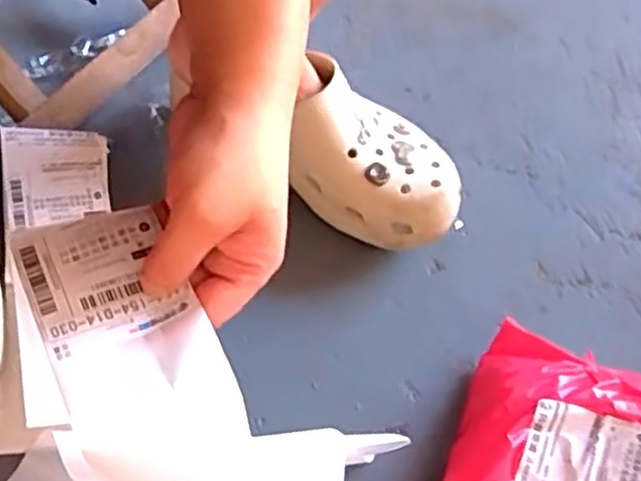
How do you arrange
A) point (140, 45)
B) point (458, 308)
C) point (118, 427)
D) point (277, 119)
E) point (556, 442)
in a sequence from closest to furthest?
point (118, 427) < point (277, 119) < point (556, 442) < point (458, 308) < point (140, 45)

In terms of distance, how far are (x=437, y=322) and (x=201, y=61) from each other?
308mm

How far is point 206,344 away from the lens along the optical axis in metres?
0.338

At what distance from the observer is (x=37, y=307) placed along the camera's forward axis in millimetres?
343

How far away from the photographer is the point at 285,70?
351mm

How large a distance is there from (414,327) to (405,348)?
0.071ft

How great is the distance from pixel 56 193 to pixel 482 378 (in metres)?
0.350

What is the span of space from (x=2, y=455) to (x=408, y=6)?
1.891 ft

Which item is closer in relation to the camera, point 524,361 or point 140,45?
point 524,361

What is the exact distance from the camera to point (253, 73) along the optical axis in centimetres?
33.5

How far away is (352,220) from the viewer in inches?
23.07

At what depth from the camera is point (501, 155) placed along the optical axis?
0.693 metres

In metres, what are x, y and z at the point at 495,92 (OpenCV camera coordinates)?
(0.161, -0.135, 0.730)

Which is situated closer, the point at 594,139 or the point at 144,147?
the point at 144,147

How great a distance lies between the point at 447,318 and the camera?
23.06 inches

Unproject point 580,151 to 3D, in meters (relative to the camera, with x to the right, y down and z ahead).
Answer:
(0.232, -0.077, 0.705)

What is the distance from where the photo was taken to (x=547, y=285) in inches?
24.30

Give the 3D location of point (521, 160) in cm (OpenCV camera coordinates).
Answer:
(17.7, -6.8, 69.1)

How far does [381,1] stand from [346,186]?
0.286 meters

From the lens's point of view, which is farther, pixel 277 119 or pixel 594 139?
pixel 594 139

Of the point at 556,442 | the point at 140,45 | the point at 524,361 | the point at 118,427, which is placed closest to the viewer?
the point at 118,427

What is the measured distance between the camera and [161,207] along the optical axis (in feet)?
1.272

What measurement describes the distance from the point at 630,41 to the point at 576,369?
0.425 m
